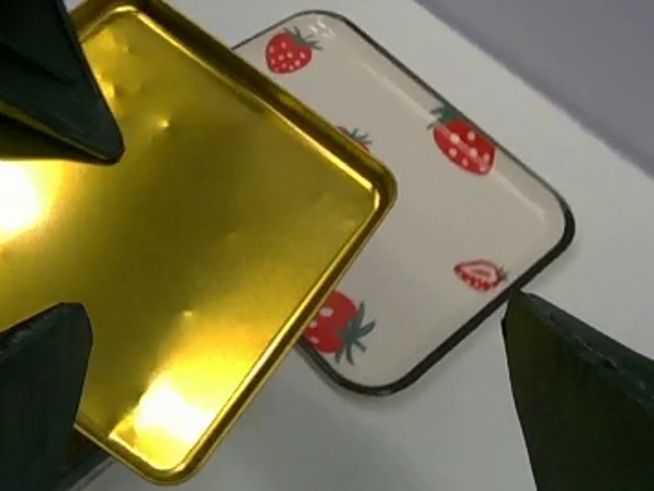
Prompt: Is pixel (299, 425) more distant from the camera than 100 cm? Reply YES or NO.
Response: NO.

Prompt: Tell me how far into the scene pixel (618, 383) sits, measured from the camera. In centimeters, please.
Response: About 9.6 cm.

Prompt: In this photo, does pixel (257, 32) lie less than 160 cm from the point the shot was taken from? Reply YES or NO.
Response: YES.

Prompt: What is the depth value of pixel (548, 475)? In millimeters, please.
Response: About 123 mm.

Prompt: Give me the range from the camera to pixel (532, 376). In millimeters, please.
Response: About 132 mm.

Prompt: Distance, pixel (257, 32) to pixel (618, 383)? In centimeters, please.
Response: About 68.4 cm.

